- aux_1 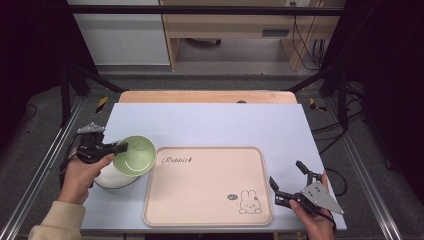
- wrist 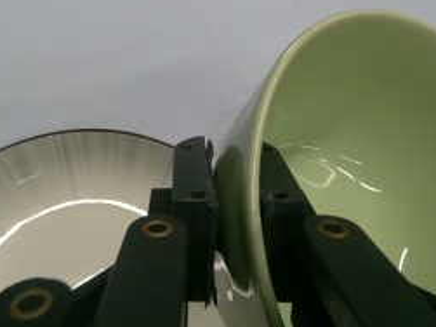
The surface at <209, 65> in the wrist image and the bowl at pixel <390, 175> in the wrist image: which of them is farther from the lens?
the surface at <209, 65> in the wrist image
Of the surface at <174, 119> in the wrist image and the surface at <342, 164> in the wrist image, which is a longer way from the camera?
the surface at <174, 119> in the wrist image
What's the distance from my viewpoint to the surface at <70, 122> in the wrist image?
226 millimetres
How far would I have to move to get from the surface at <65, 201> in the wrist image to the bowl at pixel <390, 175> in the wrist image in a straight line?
155 millimetres
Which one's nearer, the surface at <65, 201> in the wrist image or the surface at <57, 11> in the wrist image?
the surface at <65, 201> in the wrist image
